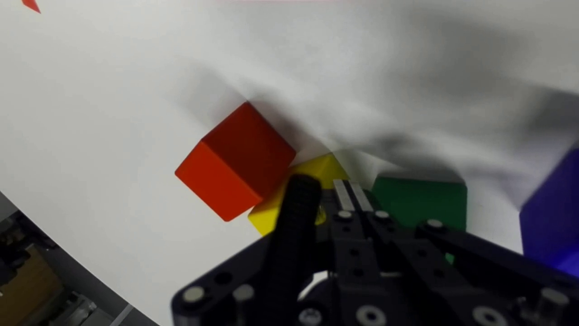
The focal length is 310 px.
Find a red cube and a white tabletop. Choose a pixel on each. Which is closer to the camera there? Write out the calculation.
Red cube: at (234, 163), depth: about 18.3 cm
White tabletop: at (99, 99), depth: about 28.8 cm
Compare the depths: 18.3 < 28.8
Closer to the camera: red cube
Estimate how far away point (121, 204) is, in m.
0.411
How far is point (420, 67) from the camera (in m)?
0.150
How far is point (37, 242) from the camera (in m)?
4.242
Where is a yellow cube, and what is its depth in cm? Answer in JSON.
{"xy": [323, 170], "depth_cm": 19.4}
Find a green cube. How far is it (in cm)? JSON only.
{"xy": [421, 199], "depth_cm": 17.4}
